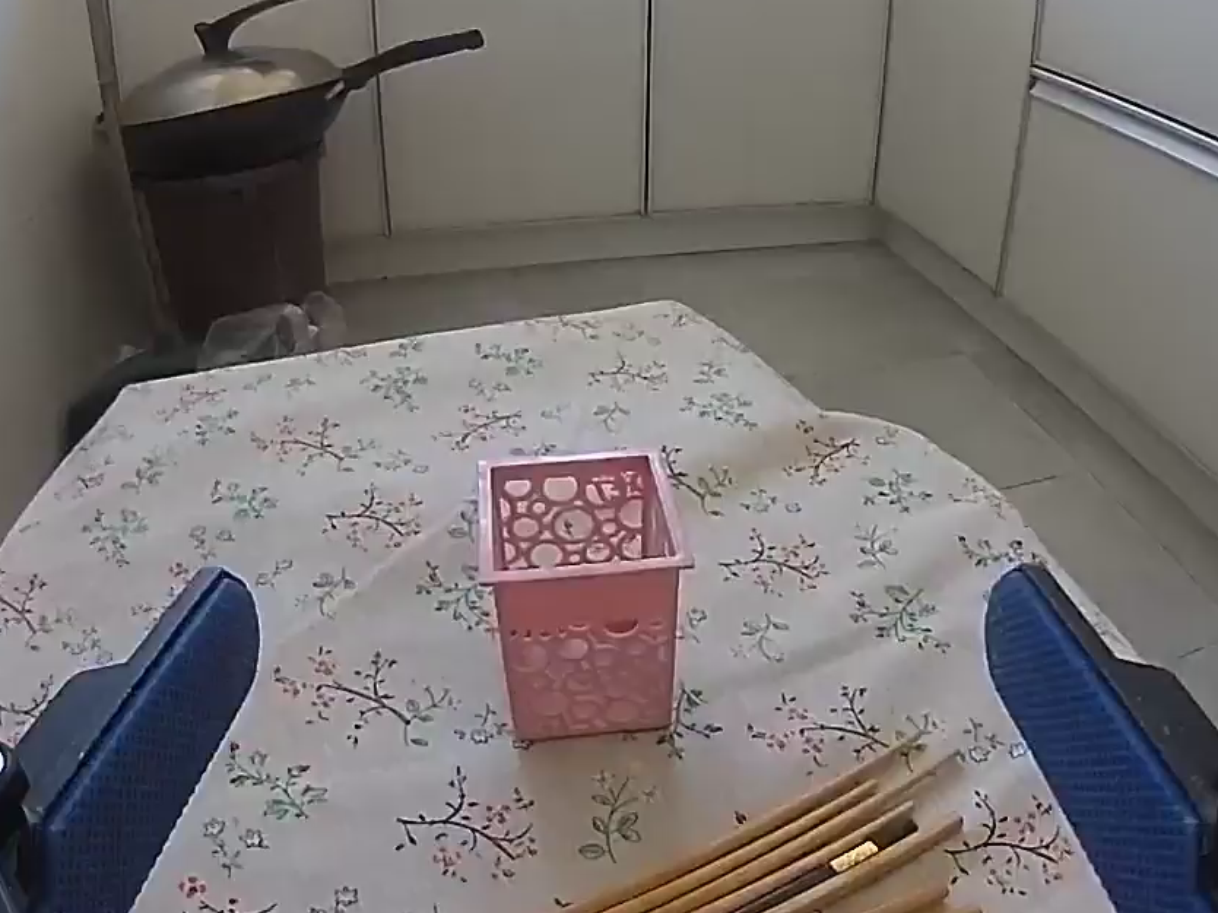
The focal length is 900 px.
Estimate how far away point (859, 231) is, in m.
1.547
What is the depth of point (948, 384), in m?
1.143
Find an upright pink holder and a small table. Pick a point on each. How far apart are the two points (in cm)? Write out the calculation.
Upright pink holder: at (587, 617), depth: about 32.3 cm
Small table: at (278, 485), depth: about 50.0 cm
Offset across the image: about 19.2 cm
Depth offset = 50.0 - 32.3 = 17.7 cm
Straight-line distance = sqrt(offset across the image^2 + depth offset^2) = sqrt(19.2^2 + 17.7^2) = 26.1 cm
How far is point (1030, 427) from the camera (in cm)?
105.0
